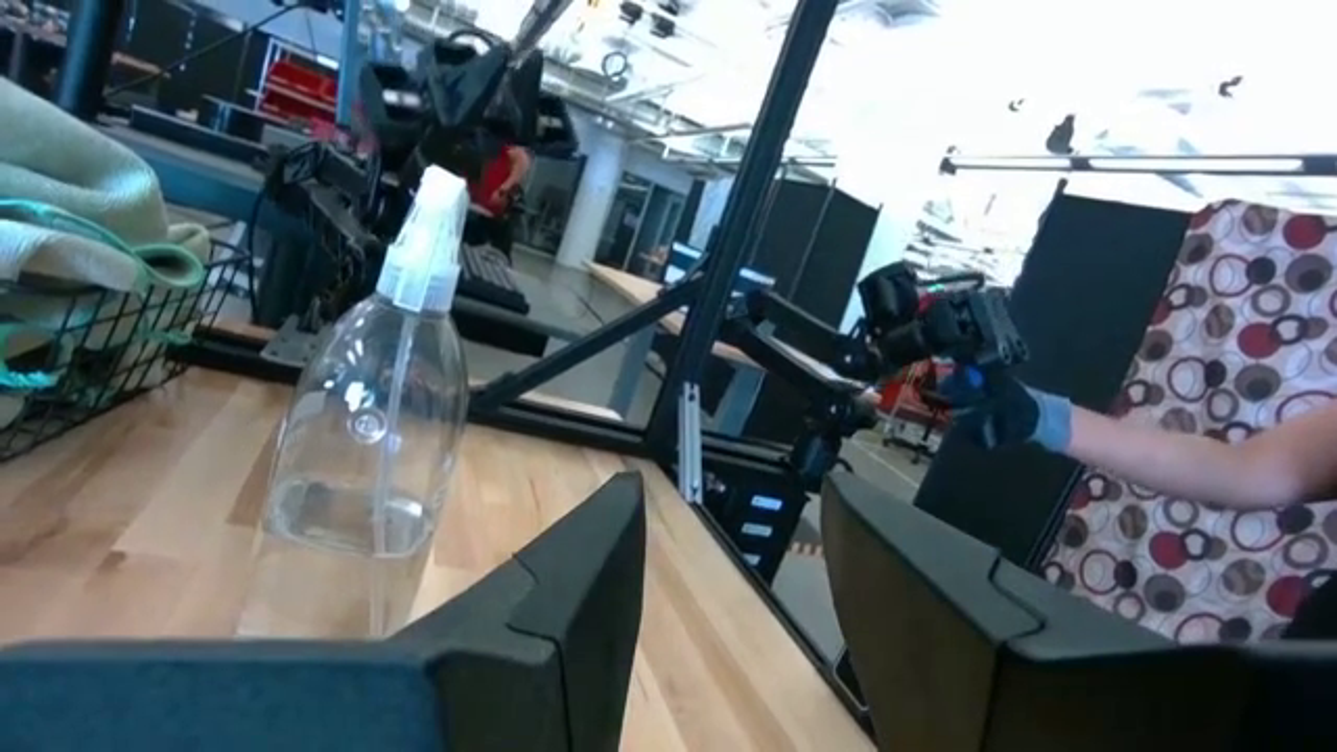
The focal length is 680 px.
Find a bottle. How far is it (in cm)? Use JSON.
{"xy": [372, 425], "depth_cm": 28.6}
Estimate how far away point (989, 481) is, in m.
2.606
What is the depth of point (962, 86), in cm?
489.7
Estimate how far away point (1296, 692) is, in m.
0.035
